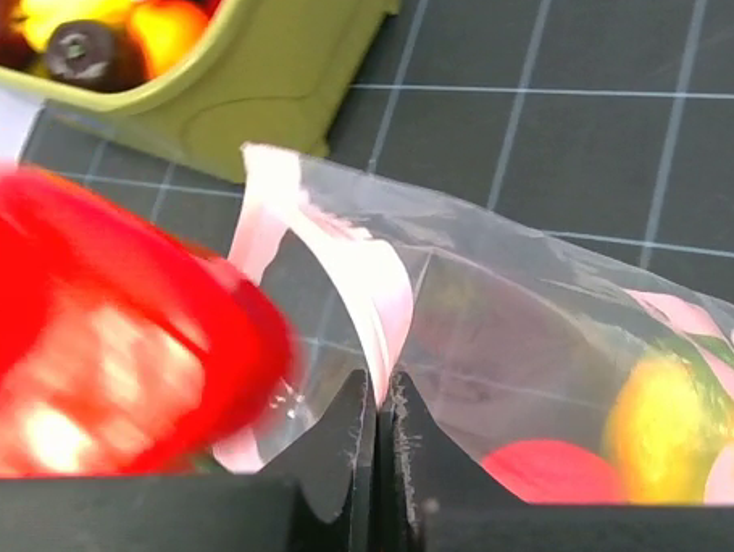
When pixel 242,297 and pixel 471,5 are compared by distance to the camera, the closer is pixel 242,297.
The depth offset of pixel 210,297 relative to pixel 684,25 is -29.7 centimeters.
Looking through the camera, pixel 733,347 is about 35.0 centimeters away.
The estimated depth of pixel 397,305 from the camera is 13.7 centimeters.
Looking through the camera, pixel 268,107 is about 43.8 centimeters away.
